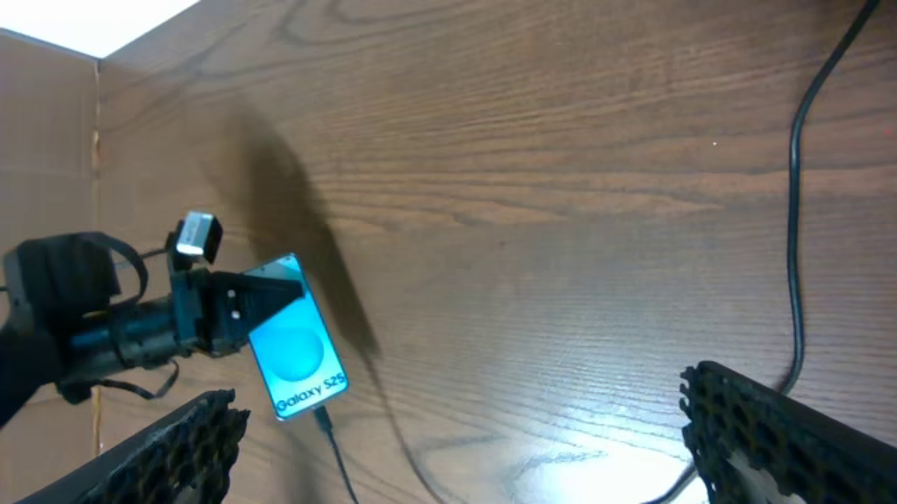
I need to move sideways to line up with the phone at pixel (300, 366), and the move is 13.4 centimetres left.
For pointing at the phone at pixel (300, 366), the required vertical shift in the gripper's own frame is down.
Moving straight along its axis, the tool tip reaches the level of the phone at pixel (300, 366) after 26.2 centimetres.
